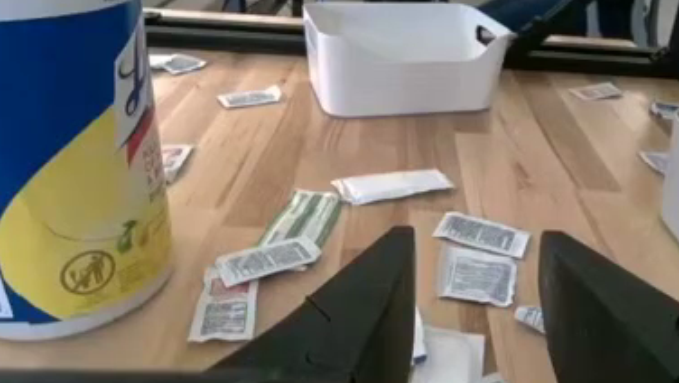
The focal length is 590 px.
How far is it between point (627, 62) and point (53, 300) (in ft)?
2.269

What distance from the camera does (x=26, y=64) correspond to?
25.3 centimetres

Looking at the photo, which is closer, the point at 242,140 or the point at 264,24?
the point at 242,140

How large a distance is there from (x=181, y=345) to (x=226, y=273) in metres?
0.058

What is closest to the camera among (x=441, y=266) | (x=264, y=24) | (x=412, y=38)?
(x=441, y=266)

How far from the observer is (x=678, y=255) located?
1.224 feet

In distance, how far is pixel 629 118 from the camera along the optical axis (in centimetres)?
58.4

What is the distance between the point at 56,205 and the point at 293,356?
255mm

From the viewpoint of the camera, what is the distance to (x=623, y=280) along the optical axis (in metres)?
0.079

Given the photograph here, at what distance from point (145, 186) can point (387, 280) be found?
0.264 metres

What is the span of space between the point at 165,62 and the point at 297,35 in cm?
17.1

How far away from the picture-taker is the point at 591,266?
8.4cm

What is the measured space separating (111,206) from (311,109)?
318 mm

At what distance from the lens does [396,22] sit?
0.667 m

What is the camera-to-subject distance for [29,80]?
0.257m

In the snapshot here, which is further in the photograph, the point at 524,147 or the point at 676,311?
the point at 524,147

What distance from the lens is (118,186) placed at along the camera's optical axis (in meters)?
0.304

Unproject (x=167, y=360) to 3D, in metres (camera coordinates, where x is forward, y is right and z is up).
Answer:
(0.312, -0.083, -0.083)

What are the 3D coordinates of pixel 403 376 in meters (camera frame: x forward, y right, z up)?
(0.090, 0.010, -0.028)

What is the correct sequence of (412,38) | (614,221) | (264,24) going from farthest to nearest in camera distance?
(264,24)
(412,38)
(614,221)

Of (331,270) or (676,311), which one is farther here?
(331,270)

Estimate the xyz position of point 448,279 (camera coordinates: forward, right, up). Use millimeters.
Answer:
(359, 68, -54)

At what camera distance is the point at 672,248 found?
1.251ft
